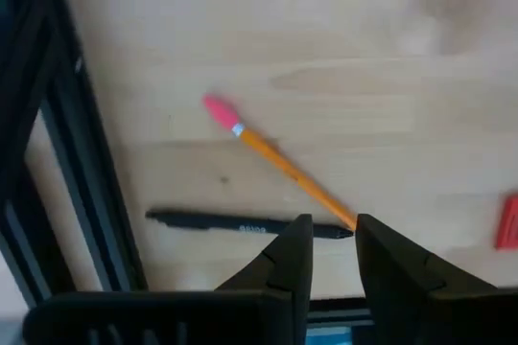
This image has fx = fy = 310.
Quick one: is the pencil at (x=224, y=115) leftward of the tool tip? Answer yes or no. Yes.
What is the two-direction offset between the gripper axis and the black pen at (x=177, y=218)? Left 3.7 in, then down 1.8 in.
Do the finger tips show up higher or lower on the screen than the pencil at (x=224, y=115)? Lower.
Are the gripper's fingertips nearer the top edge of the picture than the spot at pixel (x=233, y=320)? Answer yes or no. Yes.
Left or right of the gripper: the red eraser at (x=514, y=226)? Right.
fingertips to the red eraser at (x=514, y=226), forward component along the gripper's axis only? 4.2 in.
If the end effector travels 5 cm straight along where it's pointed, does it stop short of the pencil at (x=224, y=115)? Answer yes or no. Yes.
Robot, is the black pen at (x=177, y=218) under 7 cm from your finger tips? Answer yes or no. No.
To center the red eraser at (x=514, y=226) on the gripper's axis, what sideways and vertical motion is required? Right 5.9 in, then down 2.3 in.
